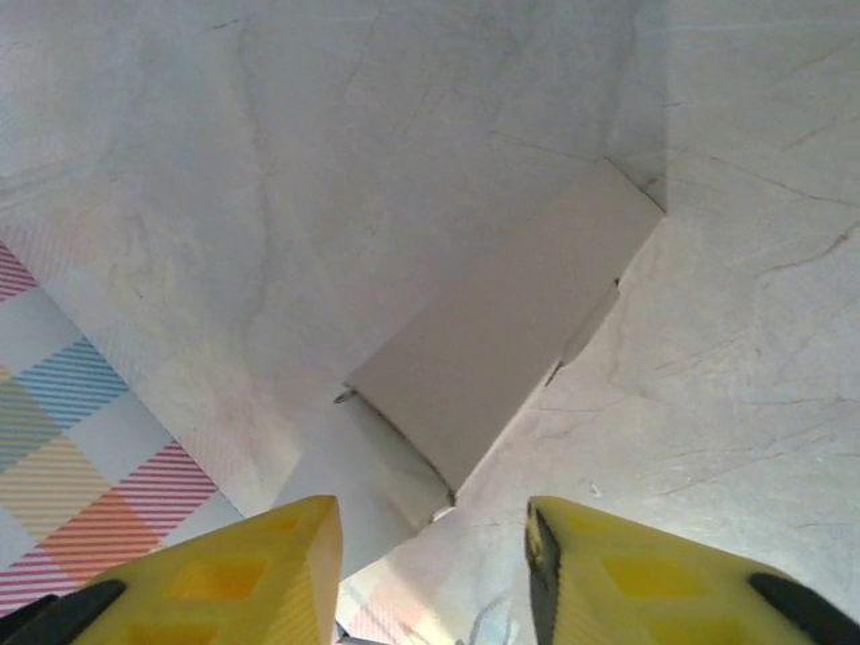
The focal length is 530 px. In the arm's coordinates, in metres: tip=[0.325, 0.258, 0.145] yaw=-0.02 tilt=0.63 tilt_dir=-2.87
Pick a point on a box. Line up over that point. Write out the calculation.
Box: at (503, 341)
Going straight down, the gripper lands at: (432, 522)
Gap right in the image ≈ -0.006 m (as if seen from straight overhead; perspective puts the point's pixel right of the landing spot)
Gap up in the image ≈ 0.015 m
Image right, in the arm's axes = (cos(yaw), sin(yaw)) = (cos(-0.02), sin(-0.02)) = (1.000, -0.020)
Image up, in the arm's axes = (-sin(yaw), cos(yaw)) = (0.020, 1.000)
Move = gap right × image right + gap up × image up = -0.006 × (1.000, -0.020) + 0.015 × (0.020, 1.000) = (-0.006, 0.015) m
Goal = tip + move = (0.325, 0.258) + (-0.006, 0.015) = (0.319, 0.273) m
Distance to move = √((-0.006)² + 0.015²) = 0.016 m
Lined up before the move (within 0.02 m)? 0.016 < 0.02, so yes
